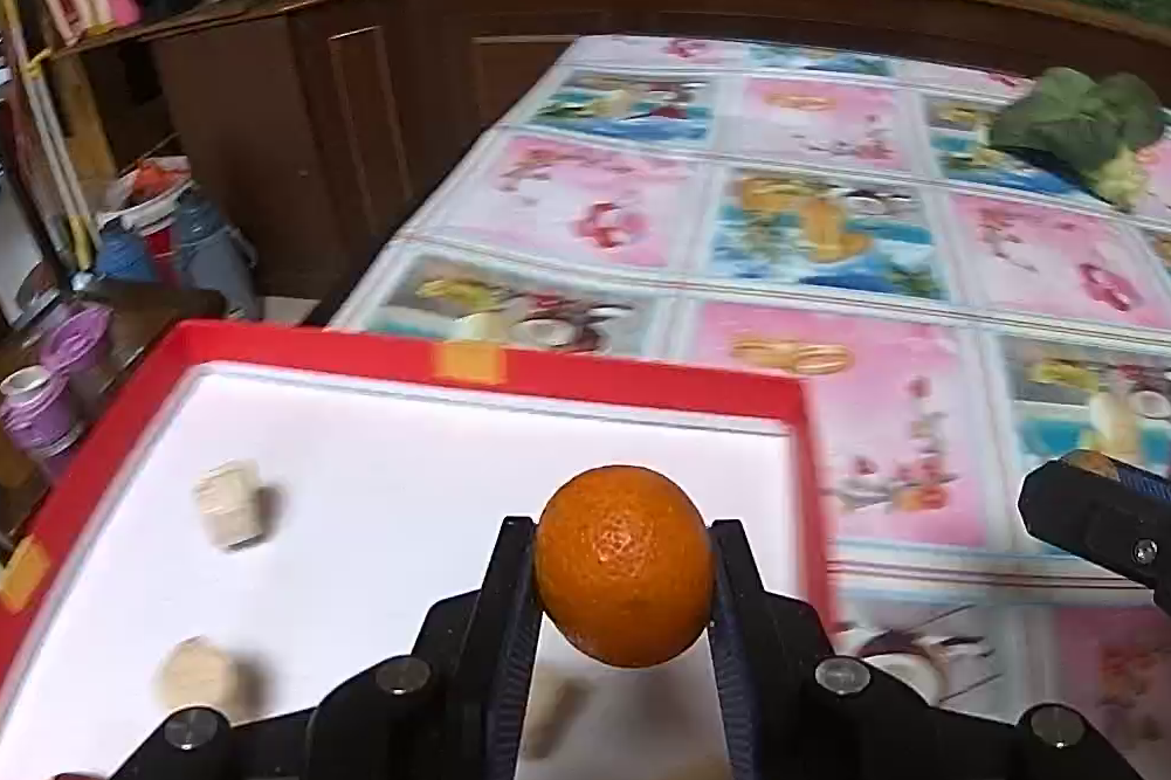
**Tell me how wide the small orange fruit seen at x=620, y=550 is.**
2.6 cm.

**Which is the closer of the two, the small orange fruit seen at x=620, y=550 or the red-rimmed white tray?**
The small orange fruit.

